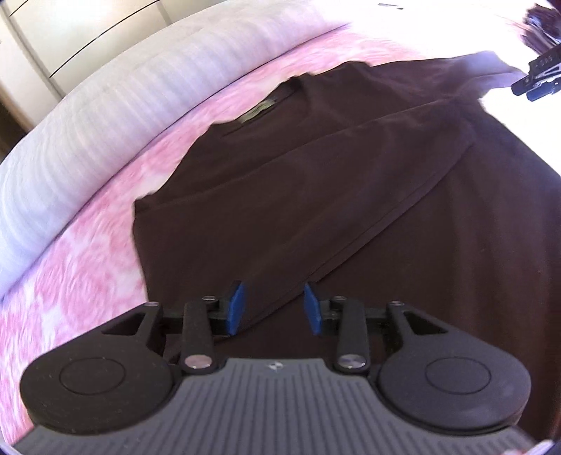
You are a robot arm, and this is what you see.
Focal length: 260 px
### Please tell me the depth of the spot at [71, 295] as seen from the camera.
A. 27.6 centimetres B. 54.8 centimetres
A. 27.6 centimetres

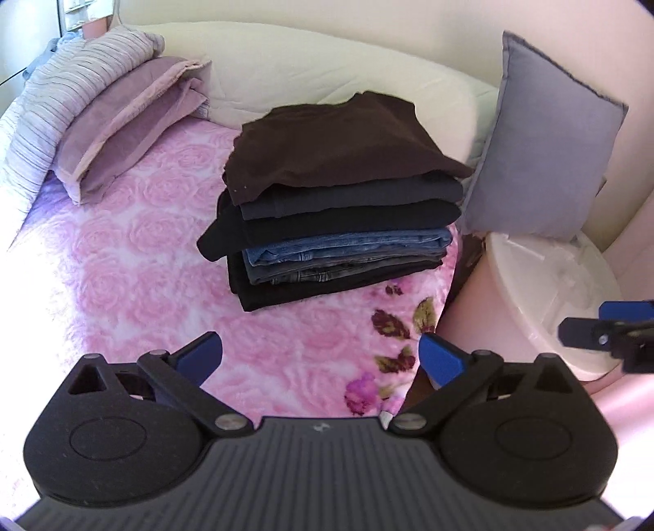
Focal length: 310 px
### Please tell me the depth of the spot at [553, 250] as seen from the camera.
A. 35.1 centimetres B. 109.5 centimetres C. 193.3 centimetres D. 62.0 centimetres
D. 62.0 centimetres

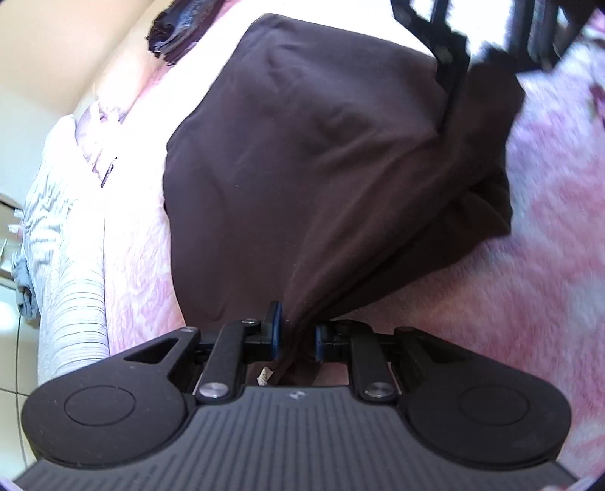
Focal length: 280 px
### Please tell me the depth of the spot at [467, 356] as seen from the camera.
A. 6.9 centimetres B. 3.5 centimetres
A. 6.9 centimetres

